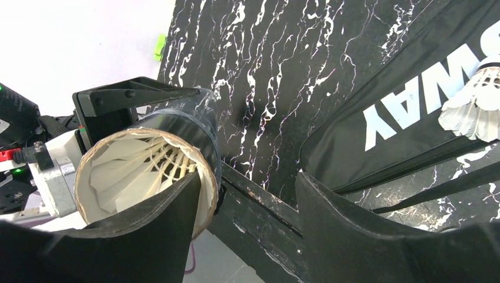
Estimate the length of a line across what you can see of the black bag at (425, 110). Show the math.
Actual size ~ 14.1 cm
Edge pixels: (383, 66), (465, 153)
Apparent size = sqrt((465 - 383)**2 + (153 - 66)**2) = 120 px
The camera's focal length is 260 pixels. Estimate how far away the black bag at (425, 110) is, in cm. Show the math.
Depth = focal length * actual size / apparent size = 260 * 14.1 / 120 = 30.6 cm
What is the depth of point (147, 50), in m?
0.703
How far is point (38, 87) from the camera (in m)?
0.561
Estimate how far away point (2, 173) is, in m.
0.276
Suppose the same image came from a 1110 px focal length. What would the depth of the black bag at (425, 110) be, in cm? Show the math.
Depth = focal length * actual size / apparent size = 1110 * 14.1 / 120 = 130.4 cm
